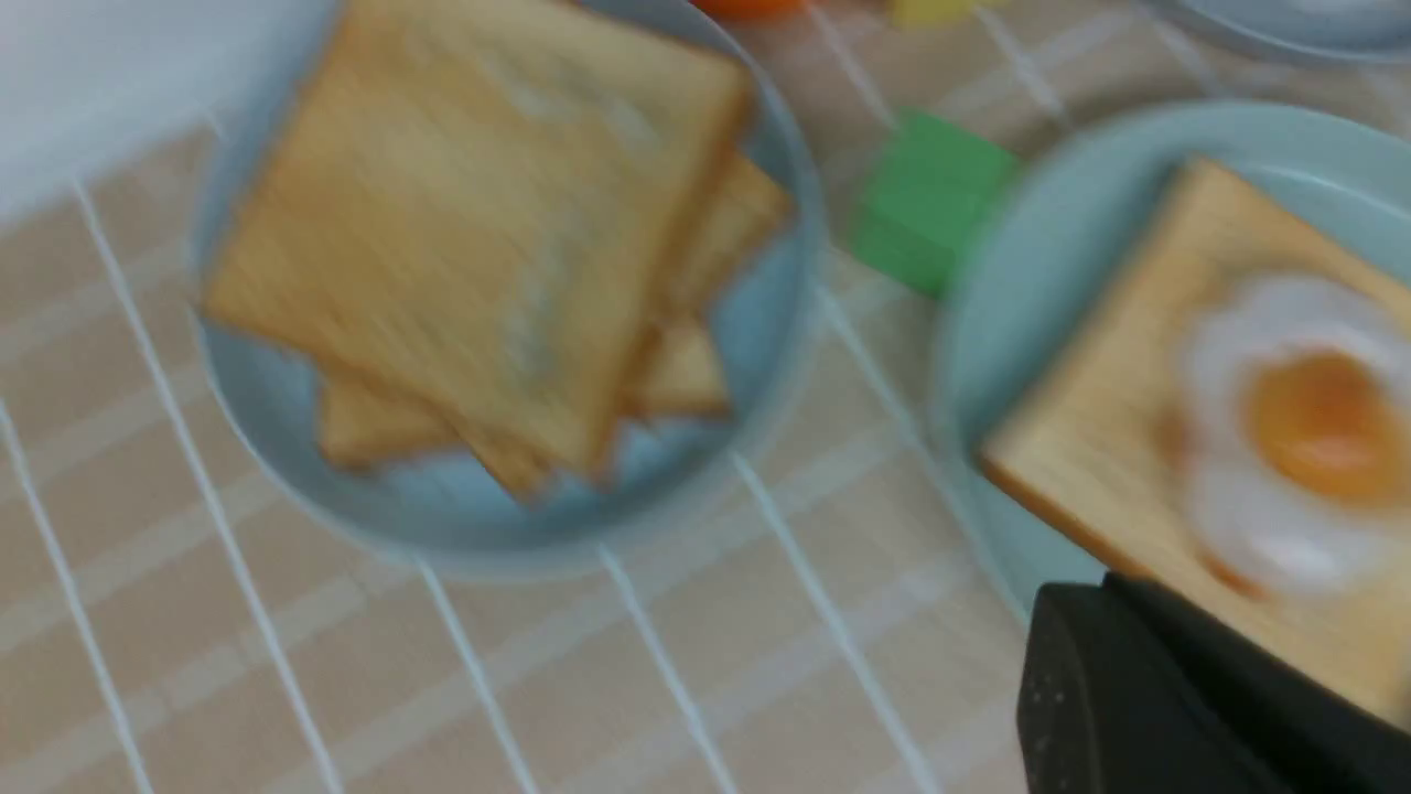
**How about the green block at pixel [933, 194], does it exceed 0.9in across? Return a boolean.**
true

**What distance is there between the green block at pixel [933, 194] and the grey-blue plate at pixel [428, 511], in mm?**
Around 175mm, point to point.

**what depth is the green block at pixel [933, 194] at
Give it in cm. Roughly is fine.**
29cm from the camera.

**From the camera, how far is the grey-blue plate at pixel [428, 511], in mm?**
Approximately 292mm.

